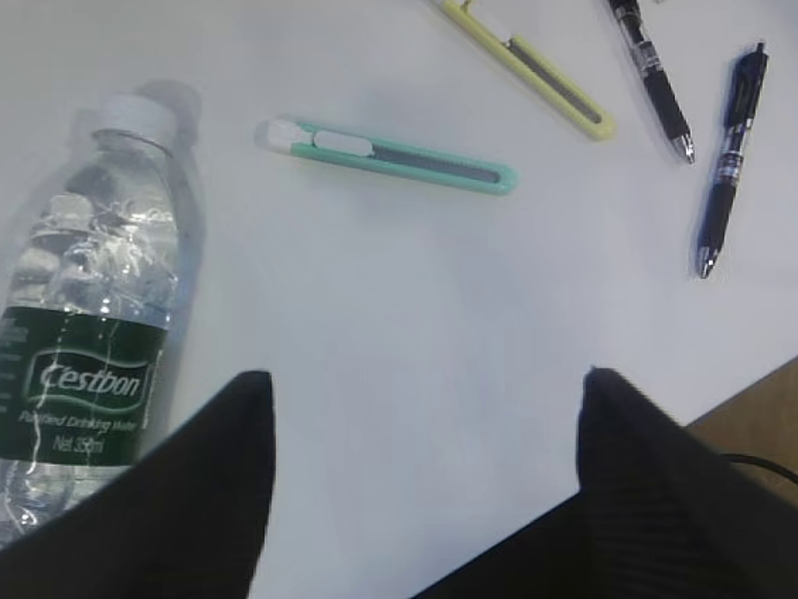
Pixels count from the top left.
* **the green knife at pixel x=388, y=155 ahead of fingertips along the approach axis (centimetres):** 23.9
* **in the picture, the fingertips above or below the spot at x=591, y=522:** above
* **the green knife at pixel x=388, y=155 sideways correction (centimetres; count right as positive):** -1.8
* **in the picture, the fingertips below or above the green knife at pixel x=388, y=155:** below
